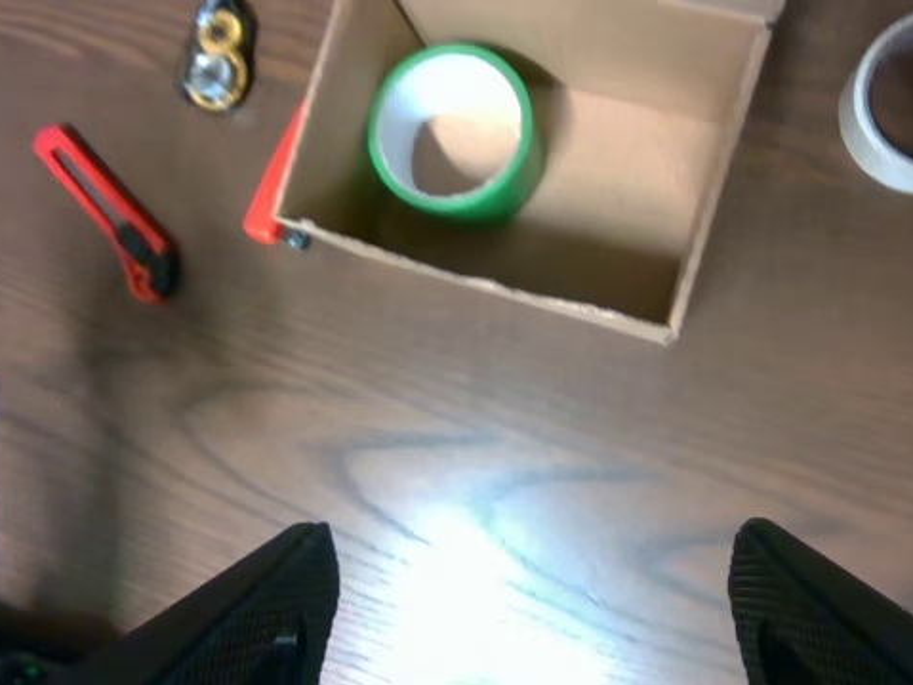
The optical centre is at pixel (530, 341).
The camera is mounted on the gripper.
Give the 3D coordinates of the green tape roll relative to the camera origin, in centimetres, with the axis convention x right, y down, z forward.
(-4.3, -14.4, 34.6)
Tell me the x, y, z offset in centimetres from the gripper's fingertips to the red box cutter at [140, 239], along camera axes x right, y down, z forward.
(-24.9, -9.9, 29.8)
